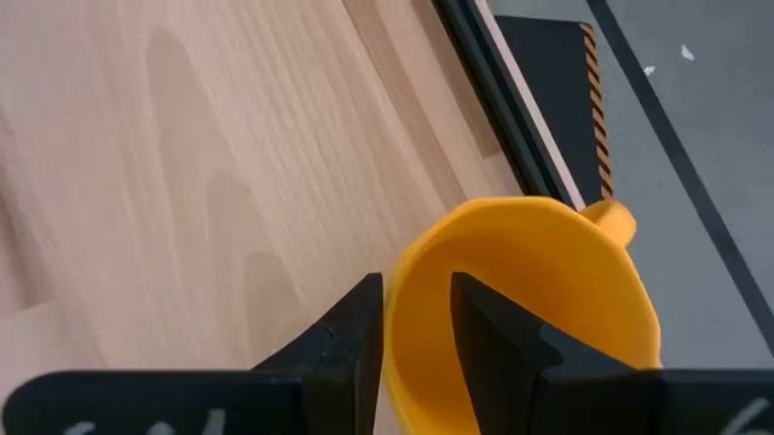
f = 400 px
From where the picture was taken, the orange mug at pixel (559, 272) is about 142mm away.
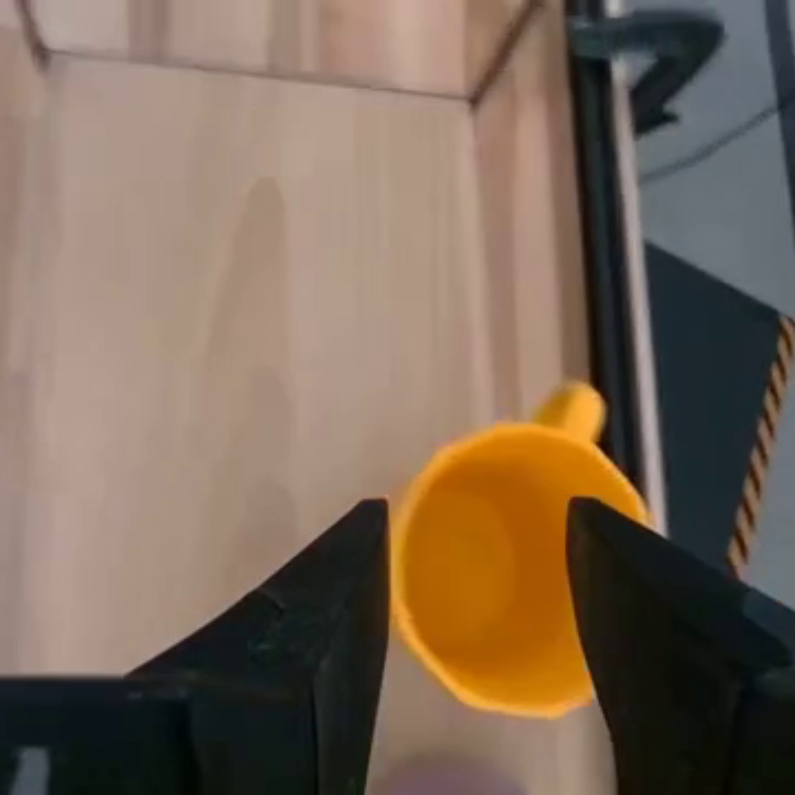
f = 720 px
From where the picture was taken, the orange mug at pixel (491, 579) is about 299mm away.
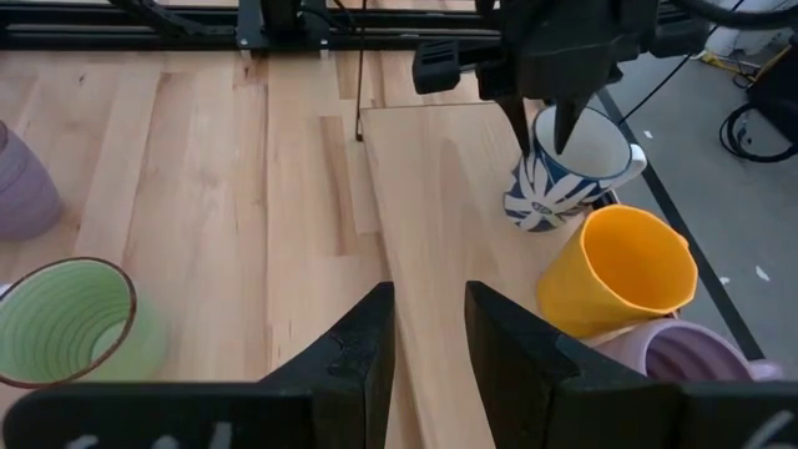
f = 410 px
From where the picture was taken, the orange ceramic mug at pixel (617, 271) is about 349mm away.
